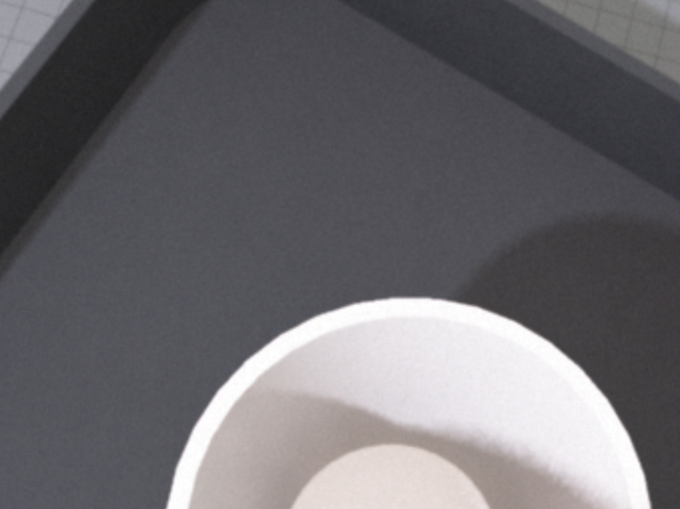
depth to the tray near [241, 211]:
30.0 cm.
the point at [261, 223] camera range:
29.9 cm.
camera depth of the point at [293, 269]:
29.6 cm.
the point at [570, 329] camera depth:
29.1 cm.
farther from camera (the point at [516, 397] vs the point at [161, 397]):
The point at [161, 397].
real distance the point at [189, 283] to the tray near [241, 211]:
2.3 cm.
